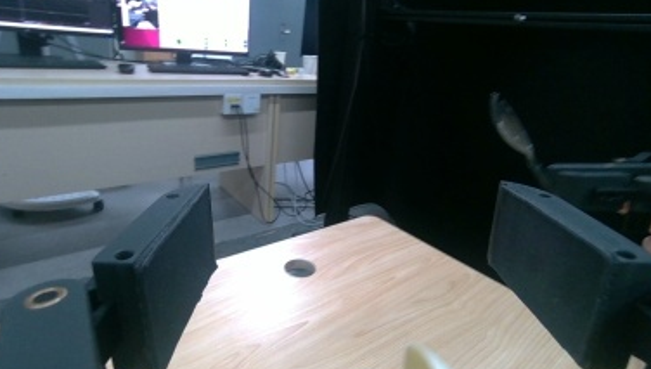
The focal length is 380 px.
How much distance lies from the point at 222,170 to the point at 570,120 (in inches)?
51.53

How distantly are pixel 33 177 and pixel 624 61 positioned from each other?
5.941 feet

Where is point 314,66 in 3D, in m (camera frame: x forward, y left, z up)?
(1.915, 0.059, 0.601)

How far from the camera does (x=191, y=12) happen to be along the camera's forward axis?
5.443 feet

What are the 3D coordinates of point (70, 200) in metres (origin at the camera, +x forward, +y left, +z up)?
(1.683, 1.177, -0.072)

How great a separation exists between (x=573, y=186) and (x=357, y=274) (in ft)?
1.298

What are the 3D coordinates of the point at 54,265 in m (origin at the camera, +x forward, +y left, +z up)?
(1.406, 1.046, -0.314)

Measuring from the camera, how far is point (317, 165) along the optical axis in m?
1.647

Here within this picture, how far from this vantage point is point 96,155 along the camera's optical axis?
1326 millimetres

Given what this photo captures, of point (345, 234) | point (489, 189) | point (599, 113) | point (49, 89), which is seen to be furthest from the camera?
point (489, 189)

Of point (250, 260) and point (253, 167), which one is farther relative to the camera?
point (253, 167)

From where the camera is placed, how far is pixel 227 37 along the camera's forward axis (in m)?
1.804

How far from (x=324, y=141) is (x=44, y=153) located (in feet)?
3.344

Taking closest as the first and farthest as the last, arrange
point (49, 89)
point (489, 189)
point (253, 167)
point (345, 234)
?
point (345, 234), point (49, 89), point (489, 189), point (253, 167)

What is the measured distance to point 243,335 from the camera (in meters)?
0.450

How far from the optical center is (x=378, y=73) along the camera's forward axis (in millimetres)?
1562

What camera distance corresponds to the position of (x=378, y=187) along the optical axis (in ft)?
5.885

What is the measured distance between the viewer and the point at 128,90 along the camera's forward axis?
1305mm

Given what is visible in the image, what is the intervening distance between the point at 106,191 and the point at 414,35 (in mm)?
1760

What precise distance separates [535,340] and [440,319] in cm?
12.4

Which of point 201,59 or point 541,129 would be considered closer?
point 541,129

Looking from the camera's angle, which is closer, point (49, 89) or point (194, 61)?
point (49, 89)

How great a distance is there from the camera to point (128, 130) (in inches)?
53.83
